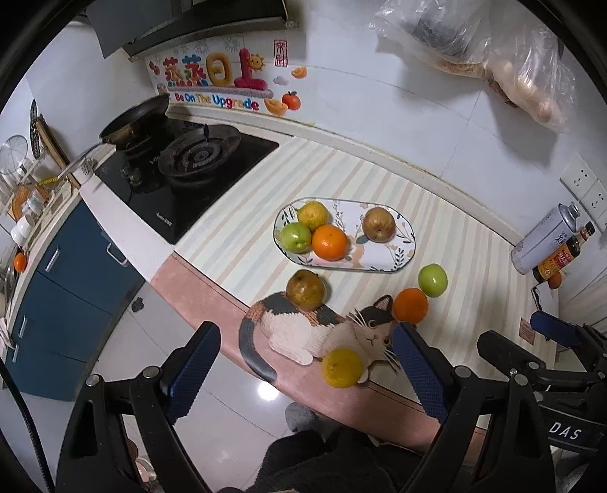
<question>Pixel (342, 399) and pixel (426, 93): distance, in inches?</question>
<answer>23.8</answer>
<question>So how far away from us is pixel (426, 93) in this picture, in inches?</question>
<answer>13.7</answer>
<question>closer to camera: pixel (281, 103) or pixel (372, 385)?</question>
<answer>pixel (372, 385)</answer>
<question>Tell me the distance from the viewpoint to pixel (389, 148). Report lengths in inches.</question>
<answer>20.6</answer>
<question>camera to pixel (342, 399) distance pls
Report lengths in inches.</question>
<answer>12.6</answer>
